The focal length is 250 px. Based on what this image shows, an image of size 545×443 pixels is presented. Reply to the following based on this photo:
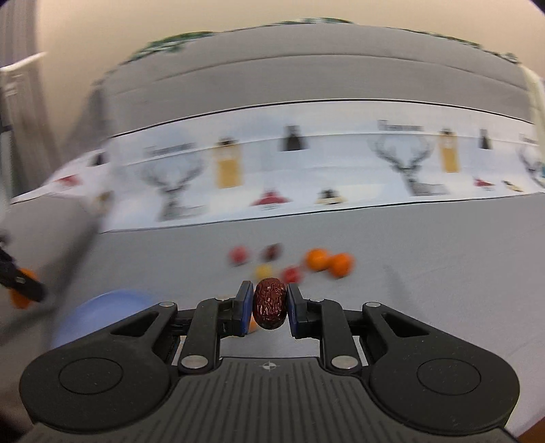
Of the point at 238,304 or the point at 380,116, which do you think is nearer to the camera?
the point at 238,304

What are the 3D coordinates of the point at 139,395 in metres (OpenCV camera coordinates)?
(-0.029, 0.036, 0.041)

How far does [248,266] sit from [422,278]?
0.287 m

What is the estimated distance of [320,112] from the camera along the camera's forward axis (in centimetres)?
57.7

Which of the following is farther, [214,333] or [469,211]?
[469,211]

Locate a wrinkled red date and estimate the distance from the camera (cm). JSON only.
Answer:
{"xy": [269, 303], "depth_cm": 12.0}

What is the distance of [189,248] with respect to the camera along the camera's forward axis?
0.482 metres

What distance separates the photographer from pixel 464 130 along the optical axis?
54.7 centimetres

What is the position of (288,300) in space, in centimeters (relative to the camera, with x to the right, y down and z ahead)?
(0.8, 3.4, 11.7)

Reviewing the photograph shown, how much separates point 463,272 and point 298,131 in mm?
481

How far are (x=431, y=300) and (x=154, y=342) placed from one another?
1.195ft

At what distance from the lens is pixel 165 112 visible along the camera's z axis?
58.3cm

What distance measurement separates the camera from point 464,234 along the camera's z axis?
0.408m

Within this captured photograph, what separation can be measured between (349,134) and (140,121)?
1.819 feet

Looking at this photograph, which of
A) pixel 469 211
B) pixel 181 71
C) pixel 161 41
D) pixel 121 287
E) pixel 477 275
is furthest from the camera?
pixel 161 41

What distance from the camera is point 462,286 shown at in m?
0.309

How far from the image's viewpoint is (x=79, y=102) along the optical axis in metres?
0.729

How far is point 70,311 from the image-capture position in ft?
1.119
